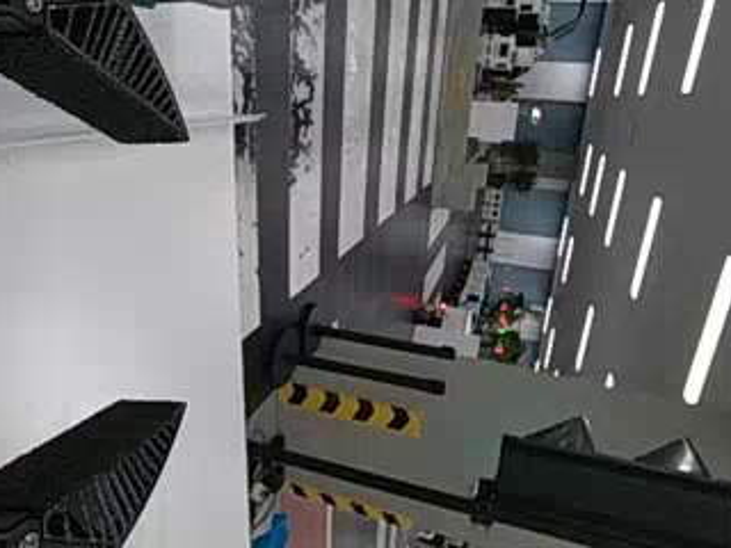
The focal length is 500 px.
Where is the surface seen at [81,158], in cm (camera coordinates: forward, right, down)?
(39.7, -23.0, -9.3)

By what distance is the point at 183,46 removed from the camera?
1.612 ft

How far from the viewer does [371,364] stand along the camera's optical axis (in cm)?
311.7

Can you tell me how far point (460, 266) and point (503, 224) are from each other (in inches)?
118.26

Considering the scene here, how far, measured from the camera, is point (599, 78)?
11844 millimetres

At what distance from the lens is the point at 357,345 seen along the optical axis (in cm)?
328.2

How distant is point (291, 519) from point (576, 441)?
7.193 feet

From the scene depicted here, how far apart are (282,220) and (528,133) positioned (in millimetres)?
12792

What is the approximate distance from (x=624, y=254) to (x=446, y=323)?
2.663m

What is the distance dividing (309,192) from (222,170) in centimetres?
216.7

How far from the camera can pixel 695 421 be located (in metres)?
2.630

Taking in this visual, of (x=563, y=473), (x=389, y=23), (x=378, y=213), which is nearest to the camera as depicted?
(x=563, y=473)

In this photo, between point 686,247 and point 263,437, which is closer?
point 263,437

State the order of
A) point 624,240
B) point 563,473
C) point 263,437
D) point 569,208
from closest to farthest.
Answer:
point 563,473 → point 263,437 → point 624,240 → point 569,208

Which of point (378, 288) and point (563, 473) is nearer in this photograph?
point (563, 473)

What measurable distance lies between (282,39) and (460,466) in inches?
86.38

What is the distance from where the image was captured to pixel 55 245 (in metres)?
0.388

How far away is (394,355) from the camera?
10.636 ft

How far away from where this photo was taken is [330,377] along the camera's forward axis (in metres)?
2.790

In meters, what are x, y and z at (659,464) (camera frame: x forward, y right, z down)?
(1.665, 0.991, 0.645)

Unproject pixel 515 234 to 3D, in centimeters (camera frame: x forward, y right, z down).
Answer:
(1436.1, 433.6, -115.8)

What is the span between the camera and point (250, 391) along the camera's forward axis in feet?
7.904

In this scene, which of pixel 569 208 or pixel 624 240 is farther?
pixel 569 208
